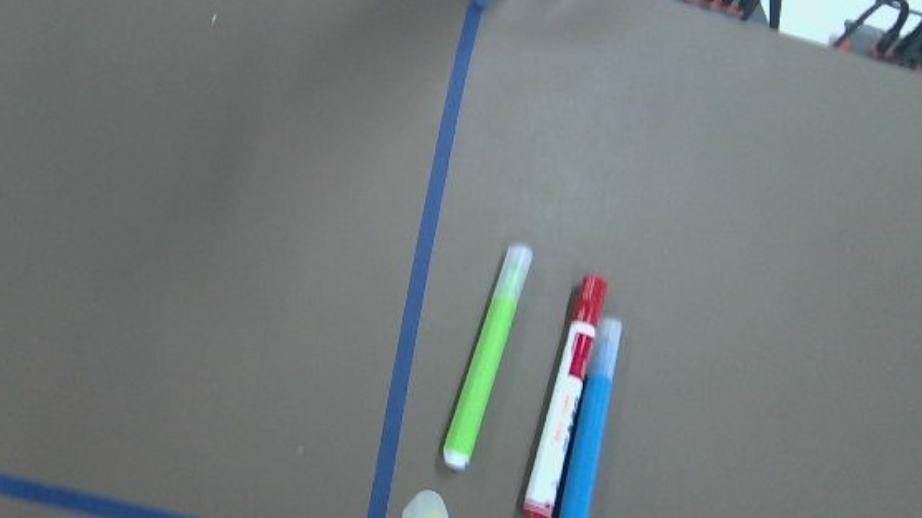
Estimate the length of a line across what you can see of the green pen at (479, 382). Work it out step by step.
Actual size ~ 14.2 cm
Edges: (452, 467), (523, 245)
Apparent size = sqrt((523 - 452)**2 + (467 - 245)**2) = 233 px
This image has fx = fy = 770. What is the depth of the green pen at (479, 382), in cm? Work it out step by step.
Depth = focal length * actual size / apparent size = 770 * 14.2 / 233 = 46.9 cm
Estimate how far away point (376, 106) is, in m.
0.485
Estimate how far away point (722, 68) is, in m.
0.530
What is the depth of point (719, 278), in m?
0.488
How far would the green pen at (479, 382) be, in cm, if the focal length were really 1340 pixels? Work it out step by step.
Depth = focal length * actual size / apparent size = 1340 * 14.2 / 233 = 81.7 cm
